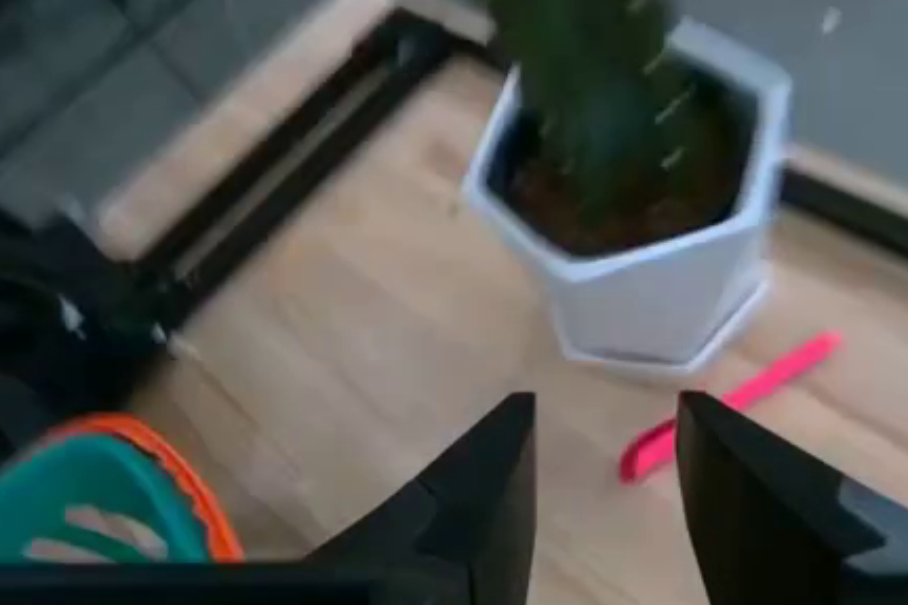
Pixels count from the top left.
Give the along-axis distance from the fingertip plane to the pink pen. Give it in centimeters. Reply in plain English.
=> The along-axis distance from the fingertips to the pink pen works out to 22.1 cm.
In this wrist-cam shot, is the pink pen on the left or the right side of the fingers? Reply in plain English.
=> The side of the gripper that the pink pen is on is the right.
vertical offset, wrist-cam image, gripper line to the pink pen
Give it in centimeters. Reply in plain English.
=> In the wrist view, the vertical jog that puts the tool tip in line with the pink pen is 15.0 cm down.
